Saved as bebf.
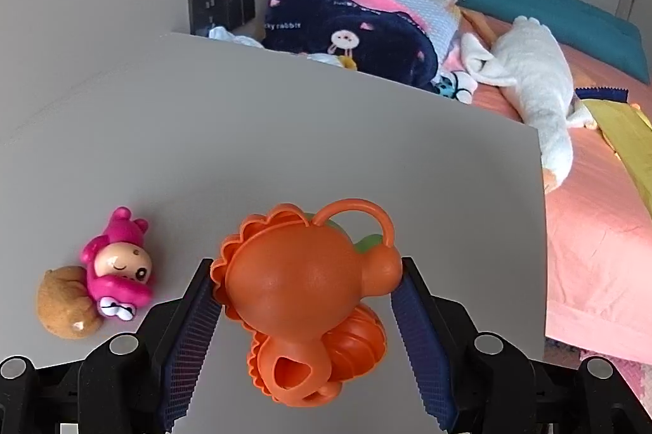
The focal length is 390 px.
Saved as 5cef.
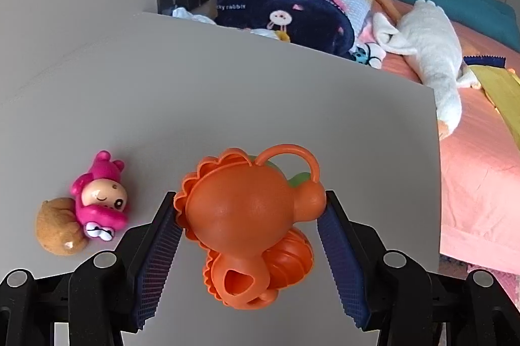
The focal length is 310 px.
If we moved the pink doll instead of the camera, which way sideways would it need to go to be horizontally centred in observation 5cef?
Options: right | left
right
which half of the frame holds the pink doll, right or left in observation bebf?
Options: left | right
left
